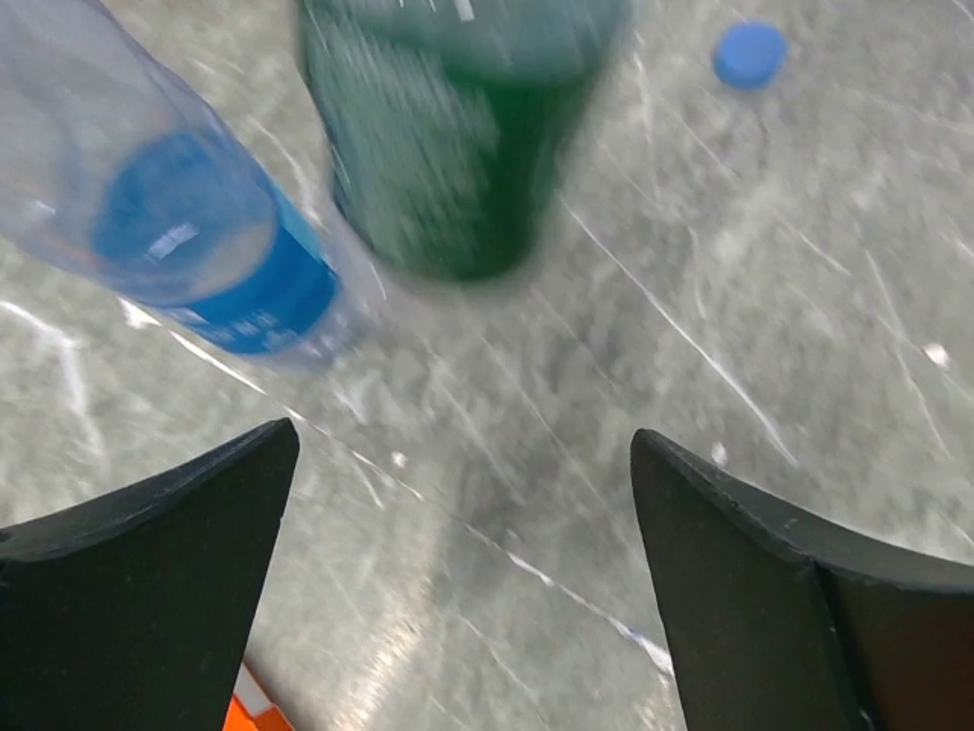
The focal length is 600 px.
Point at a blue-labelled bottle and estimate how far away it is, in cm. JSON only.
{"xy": [130, 189], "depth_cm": 14.9}
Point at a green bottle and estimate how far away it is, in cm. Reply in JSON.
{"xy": [451, 99], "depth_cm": 9.2}
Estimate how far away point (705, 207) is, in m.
0.290
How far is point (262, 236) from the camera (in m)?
0.187
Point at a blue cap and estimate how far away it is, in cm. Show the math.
Position in the image: (752, 46)
Edge pixels: (719, 40), (778, 69)
Span in pixels = √((778 − 719)² + (69 − 40)²) = 66 px
Actual span ≈ 3.3 cm
Depth = focal length × actual span / span in pixels = 600 × 3.3 / 66 = 30.0 cm
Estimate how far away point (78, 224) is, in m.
0.148
